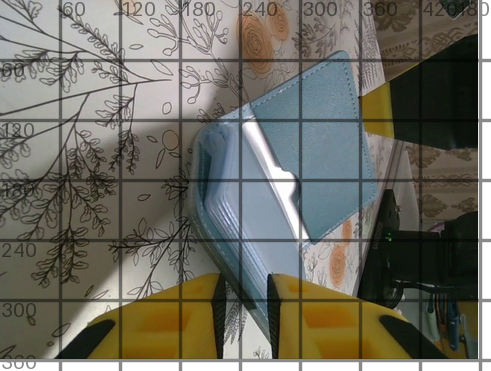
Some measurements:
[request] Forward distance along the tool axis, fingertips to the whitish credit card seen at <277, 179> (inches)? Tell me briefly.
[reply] 2.9 inches in the pointing direction.
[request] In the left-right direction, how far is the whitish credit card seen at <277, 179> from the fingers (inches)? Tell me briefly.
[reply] 0.7 inches right, approximately.
